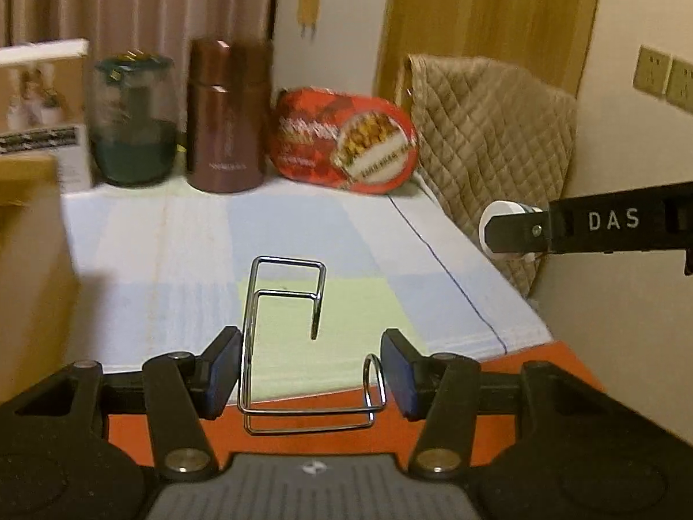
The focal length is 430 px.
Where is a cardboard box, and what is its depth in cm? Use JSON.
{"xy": [35, 83], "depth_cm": 40.6}
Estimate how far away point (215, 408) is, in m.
0.102
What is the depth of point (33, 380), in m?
0.212
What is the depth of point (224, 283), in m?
0.394
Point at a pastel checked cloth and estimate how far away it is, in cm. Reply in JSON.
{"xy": [163, 257], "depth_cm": 41.5}
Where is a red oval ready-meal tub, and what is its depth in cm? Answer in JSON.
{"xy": [358, 143], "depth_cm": 57.2}
